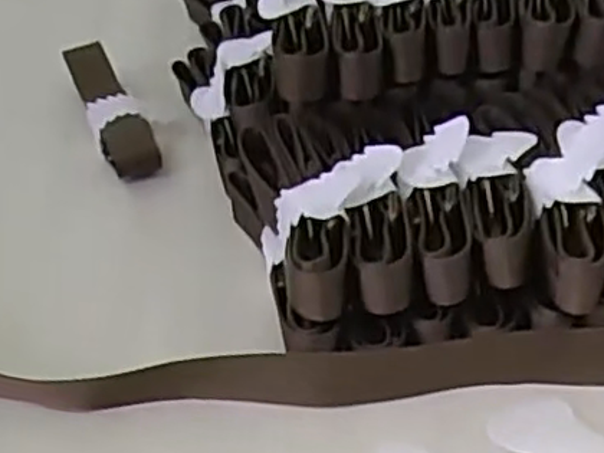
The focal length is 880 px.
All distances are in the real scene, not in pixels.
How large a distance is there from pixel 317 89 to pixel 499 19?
0.145m

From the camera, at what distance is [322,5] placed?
681 millimetres

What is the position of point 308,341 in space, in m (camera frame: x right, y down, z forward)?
(0.004, 0.070, 0.533)

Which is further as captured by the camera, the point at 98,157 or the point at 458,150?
the point at 98,157

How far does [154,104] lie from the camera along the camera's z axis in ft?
2.540

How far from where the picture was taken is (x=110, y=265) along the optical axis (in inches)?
24.69

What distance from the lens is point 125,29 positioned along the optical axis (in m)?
0.920

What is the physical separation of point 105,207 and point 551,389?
1.172 ft

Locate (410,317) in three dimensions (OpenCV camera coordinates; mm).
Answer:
(64, 54, 524)

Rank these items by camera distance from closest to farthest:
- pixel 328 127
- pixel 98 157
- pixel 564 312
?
pixel 564 312 < pixel 328 127 < pixel 98 157

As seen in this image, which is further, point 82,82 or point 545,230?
point 82,82

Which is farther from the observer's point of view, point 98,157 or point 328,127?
point 98,157

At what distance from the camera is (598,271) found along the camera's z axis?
0.500 metres

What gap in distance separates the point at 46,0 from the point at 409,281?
0.627 m

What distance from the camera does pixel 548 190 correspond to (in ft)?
1.778

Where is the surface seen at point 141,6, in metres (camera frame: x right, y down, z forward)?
(-0.176, -0.240, 0.981)

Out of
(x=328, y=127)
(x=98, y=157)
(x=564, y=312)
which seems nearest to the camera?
(x=564, y=312)

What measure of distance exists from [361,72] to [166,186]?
0.180 metres

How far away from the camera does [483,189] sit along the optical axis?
0.557 m

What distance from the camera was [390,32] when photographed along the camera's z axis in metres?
0.646

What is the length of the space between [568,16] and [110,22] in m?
0.484

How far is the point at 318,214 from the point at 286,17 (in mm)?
203

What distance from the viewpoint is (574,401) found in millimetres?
503
